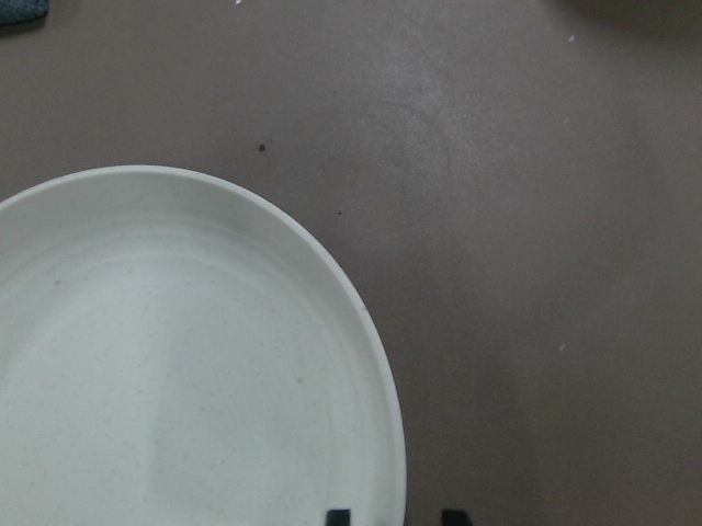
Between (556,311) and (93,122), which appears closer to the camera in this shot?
(556,311)

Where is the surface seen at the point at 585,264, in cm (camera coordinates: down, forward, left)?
(0.1, 17.9, -8.2)

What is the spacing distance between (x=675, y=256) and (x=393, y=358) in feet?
0.343

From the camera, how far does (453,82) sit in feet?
0.666

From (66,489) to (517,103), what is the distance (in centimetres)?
21.8

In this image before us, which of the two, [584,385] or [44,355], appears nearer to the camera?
[584,385]

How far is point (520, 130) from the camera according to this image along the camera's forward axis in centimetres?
19.5

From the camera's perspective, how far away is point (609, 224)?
18.2cm

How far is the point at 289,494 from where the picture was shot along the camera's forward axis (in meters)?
0.167

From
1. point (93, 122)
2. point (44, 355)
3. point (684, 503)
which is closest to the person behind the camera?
point (684, 503)

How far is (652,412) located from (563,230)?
0.219 feet

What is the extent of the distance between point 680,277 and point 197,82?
0.202m

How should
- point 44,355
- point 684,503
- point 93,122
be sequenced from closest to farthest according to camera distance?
point 684,503, point 44,355, point 93,122

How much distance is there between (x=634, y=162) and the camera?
0.186 metres

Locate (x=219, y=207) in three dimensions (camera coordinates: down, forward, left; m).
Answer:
(-0.019, 0.183, 0.048)

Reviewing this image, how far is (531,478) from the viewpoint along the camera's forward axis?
16.5 cm

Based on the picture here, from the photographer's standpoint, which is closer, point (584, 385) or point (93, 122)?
point (584, 385)

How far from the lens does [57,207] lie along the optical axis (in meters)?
0.186

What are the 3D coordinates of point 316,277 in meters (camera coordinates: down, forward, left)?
(0.006, 0.175, 0.012)

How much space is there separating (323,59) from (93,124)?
10.3 cm

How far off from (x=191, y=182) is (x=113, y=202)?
0.032 meters

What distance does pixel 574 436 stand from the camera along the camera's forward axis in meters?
0.167

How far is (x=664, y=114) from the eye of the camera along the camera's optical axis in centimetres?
18.9
